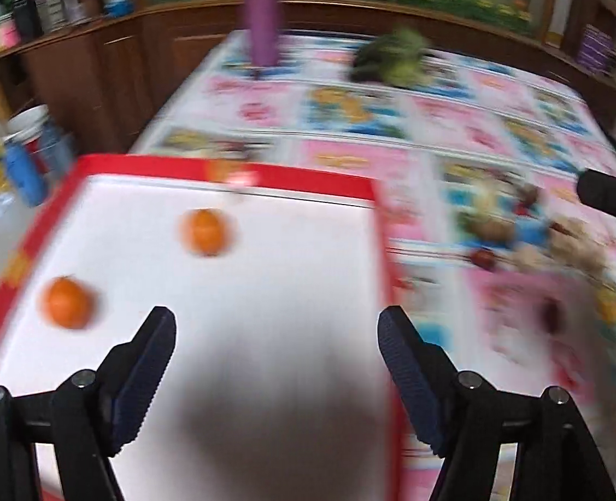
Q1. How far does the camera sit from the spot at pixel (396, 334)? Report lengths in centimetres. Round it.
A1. 10cm

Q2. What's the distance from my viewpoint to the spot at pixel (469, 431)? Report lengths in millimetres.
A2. 59mm

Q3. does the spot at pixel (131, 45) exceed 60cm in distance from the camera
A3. yes

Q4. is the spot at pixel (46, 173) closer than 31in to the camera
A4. no

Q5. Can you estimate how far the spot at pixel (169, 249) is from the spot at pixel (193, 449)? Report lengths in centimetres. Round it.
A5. 14cm

